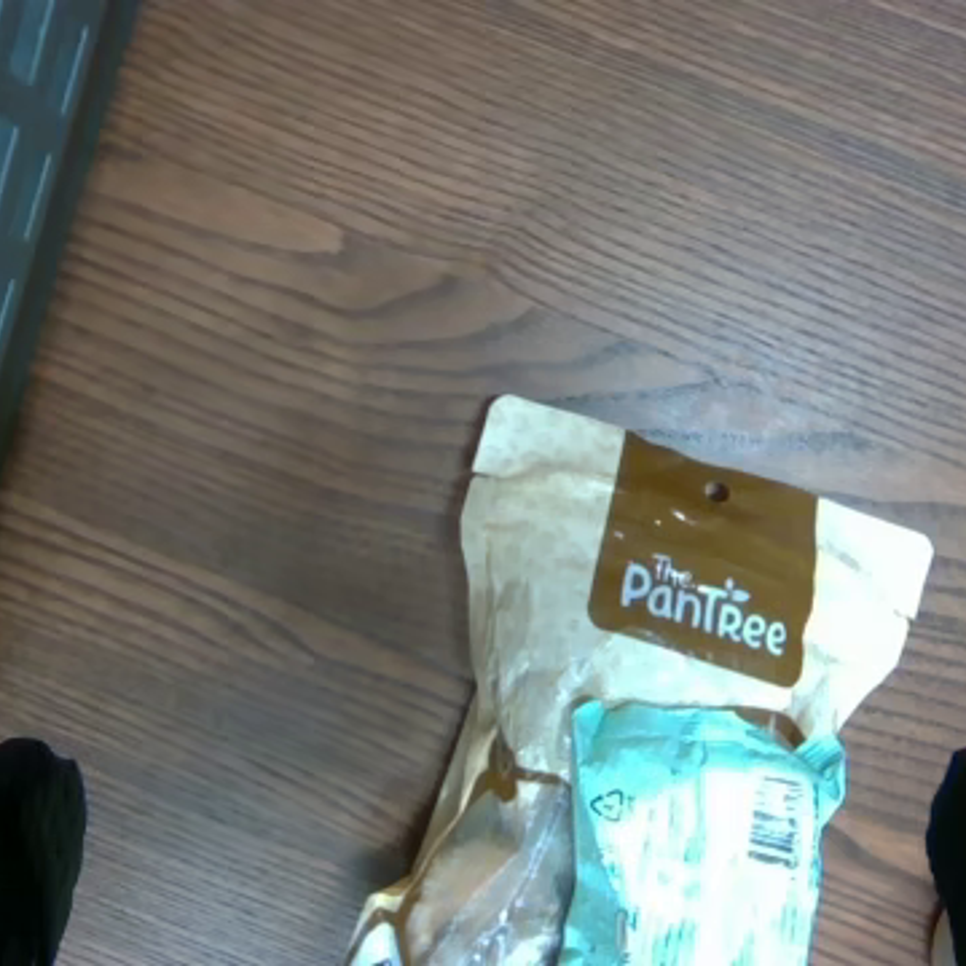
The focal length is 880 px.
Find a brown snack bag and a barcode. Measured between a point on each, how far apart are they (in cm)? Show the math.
Brown snack bag: pixel (690, 588), depth ≈ 25.9 cm
Barcode: pixel (774, 833), depth ≈ 23.6 cm
Offset across the image ≈ 6.6 cm
Depth offset = 25.9 − 23.6 = 2.3 cm
Straight-line distance = √(offset across the image² + depth offset²) = √(6.6² + 2.3²) = 7.0 cm
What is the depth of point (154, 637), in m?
0.293
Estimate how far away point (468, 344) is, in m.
0.288
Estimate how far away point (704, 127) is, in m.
0.285
